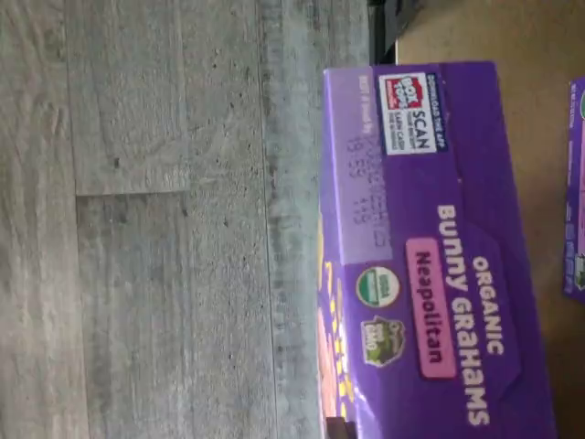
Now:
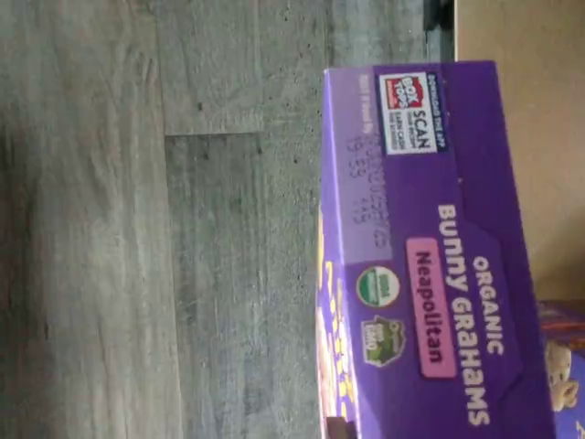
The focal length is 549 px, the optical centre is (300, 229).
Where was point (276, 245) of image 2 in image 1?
[204, 319]
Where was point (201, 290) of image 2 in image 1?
[116, 372]
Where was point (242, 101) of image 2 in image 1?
[165, 157]
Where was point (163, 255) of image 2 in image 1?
[72, 332]
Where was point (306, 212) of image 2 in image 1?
[239, 281]
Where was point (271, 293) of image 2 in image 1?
[197, 375]
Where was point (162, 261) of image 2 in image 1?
[71, 338]
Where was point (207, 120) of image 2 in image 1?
[125, 177]
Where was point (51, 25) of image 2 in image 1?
out of view
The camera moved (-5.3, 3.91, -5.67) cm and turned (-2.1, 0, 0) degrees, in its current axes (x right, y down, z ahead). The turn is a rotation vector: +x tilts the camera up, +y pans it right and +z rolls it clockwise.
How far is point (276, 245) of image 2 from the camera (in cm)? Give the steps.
Match in image 1: (204, 319)
Lens distortion: small
Without the rotation = (204, 319) rotated by (2.1, 0, 0) degrees = (205, 298)
Shift in x = 205 − 276 = -71 px
Pixels from centre = 205 − 300 = -95 px
Depth = (focal length × move right − pixels from centre × move ahead) ÷ shift = (549 × (-5.3) − (-95) × (-5.67)) ÷ (-71) = (-2909.7 − 538.65) ÷ (-71) = -3448.35 ÷ (-71) = 48.6 cm
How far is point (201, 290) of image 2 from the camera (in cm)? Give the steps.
Match in image 1: (116, 372)
Lens distortion: small
Without the rotation = (116, 372) rotated by (2.1, 0, 0) degrees = (118, 351)
Shift in x = 118 − 201 = -83 px
Pixels from centre = 118 − 300 = -182 px
Depth = (focal length × move right − pixels from centre × move ahead) ÷ shift = (549 × (-5.3) − (-182) × (-5.67)) ÷ (-83) = (-2909.7 − 1031.94) ÷ (-83) = -3941.64 ÷ (-83) = 47.5 cm
